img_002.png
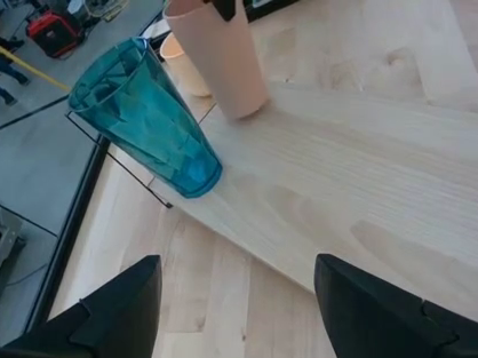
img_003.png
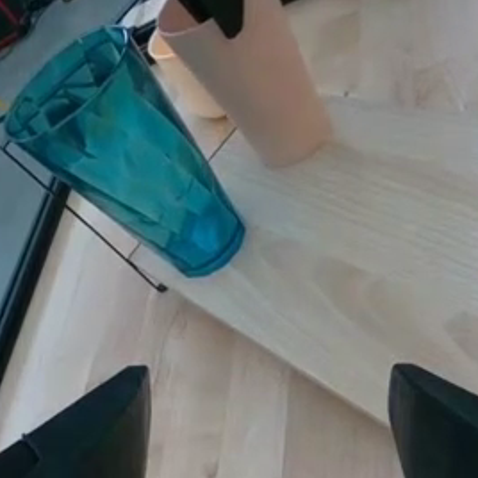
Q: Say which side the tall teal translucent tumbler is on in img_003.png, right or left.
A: Left.
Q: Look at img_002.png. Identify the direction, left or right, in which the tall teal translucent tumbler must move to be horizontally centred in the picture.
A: Right.
